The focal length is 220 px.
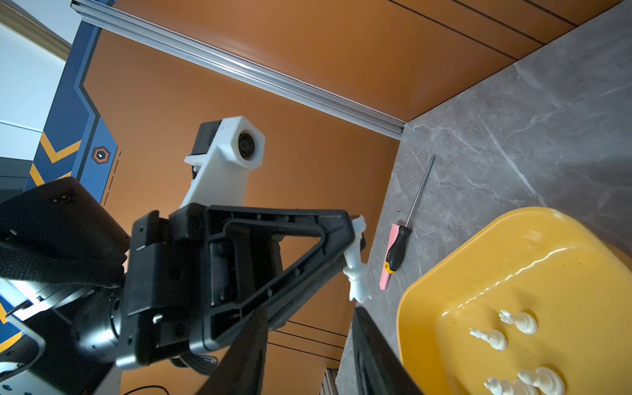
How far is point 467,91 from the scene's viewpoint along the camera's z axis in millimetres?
421

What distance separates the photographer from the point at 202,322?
10.3 centimetres

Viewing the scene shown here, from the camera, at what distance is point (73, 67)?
59.2 cm

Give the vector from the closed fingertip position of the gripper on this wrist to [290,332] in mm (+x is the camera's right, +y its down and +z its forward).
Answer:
(-55, 350, 578)

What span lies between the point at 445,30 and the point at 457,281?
1.155 feet

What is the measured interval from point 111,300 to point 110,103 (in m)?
0.69

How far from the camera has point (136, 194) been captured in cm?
61.7

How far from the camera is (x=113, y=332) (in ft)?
0.44

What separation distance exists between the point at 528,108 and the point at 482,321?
266 mm

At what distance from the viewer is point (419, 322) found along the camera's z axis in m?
0.33

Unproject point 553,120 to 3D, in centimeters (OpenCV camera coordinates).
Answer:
(28.9, -7.8, 26.1)

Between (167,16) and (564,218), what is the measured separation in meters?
0.79

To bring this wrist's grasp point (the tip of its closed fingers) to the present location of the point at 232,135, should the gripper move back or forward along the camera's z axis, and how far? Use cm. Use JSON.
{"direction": "forward", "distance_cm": 6.1}

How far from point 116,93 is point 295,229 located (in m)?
0.76

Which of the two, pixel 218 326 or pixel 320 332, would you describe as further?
pixel 320 332

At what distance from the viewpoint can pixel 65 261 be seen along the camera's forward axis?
0.426 feet

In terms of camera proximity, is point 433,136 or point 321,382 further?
point 321,382

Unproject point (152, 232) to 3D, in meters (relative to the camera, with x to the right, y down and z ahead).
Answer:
(-0.078, 0.019, 0.111)

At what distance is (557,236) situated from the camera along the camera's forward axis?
0.685ft

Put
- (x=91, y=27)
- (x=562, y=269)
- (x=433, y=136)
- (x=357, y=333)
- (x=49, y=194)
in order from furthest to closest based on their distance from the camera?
(x=91, y=27), (x=433, y=136), (x=562, y=269), (x=49, y=194), (x=357, y=333)

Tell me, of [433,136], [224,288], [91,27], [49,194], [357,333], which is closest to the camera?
[357,333]

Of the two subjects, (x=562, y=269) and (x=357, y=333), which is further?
(x=562, y=269)

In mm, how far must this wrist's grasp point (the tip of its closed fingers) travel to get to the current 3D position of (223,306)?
39

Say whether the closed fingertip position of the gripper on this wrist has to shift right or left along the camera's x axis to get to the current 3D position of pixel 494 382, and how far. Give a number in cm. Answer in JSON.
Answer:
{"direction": "right", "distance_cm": 17.4}

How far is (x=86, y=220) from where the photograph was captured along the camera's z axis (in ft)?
0.47

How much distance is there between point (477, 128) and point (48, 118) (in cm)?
100.1

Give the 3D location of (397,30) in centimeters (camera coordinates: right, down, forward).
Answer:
(15.0, -25.5, 37.6)
